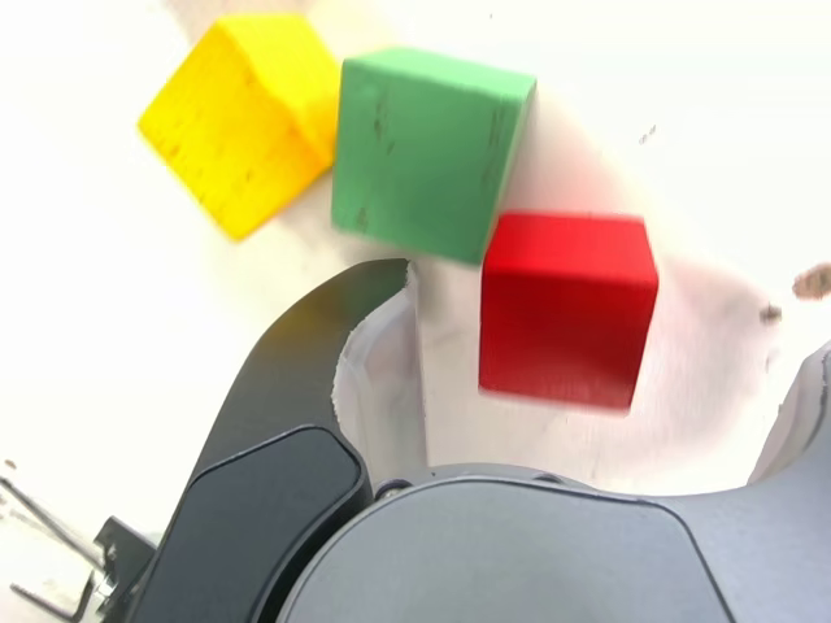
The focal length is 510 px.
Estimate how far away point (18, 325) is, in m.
0.26
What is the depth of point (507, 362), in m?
0.13
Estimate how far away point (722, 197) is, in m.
0.14
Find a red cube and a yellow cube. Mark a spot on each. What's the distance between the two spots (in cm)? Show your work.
Red cube: pixel (565, 306), depth ~ 12.1 cm
Yellow cube: pixel (240, 118), depth ~ 12.0 cm
Gap in the image plane ~ 8.9 cm
Depth gap = 12.1 - 12.0 = 0.1 cm
Distance = sqrt(gap in the image plane**2 + depth gap**2) = sqrt(8.9**2 + 0.1**2) = 8.9 cm
